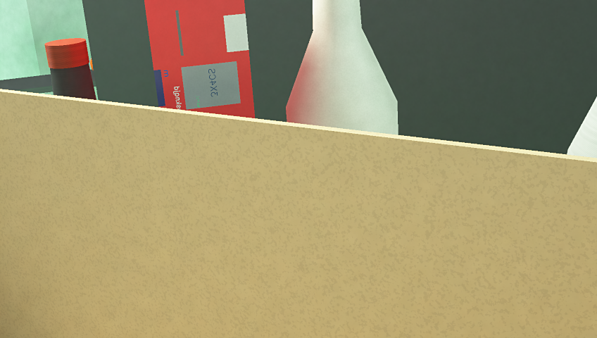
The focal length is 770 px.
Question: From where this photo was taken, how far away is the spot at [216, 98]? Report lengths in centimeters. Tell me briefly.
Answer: Close to 44.1 cm.

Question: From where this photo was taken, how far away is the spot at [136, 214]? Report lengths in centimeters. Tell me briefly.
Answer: Close to 44.3 cm.

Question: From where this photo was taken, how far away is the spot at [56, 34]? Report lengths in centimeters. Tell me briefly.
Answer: Close to 268.7 cm.

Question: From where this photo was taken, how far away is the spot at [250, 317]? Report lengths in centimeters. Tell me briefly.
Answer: Close to 41.8 cm.

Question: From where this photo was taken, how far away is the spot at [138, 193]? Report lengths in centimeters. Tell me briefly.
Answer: Close to 43.6 cm.

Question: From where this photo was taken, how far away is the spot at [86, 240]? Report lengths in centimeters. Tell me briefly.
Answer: Close to 47.7 cm.

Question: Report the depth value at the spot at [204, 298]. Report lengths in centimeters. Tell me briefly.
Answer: 43.4 cm from the camera.

